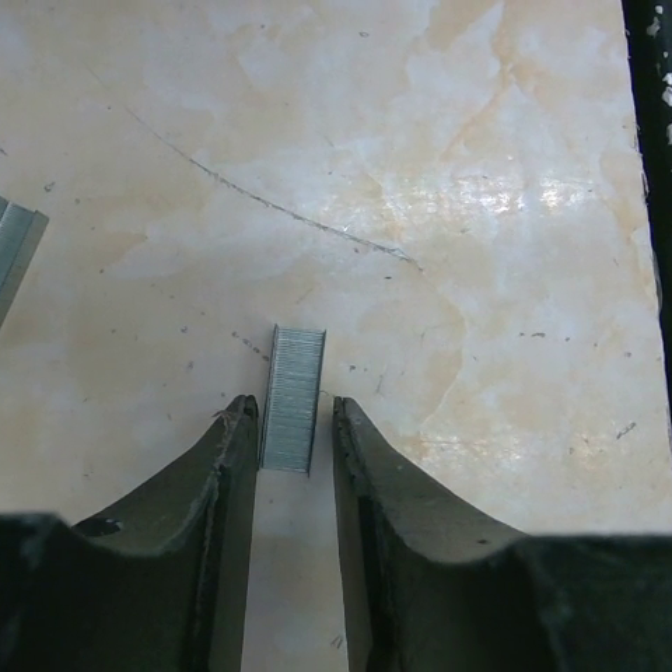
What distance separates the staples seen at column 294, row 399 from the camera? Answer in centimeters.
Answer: 15.3
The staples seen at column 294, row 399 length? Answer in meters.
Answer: 0.036
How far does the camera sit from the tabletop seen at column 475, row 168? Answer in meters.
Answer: 0.157
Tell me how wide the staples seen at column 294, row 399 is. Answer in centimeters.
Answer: 1.3
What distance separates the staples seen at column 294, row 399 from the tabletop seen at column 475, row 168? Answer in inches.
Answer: 3.0
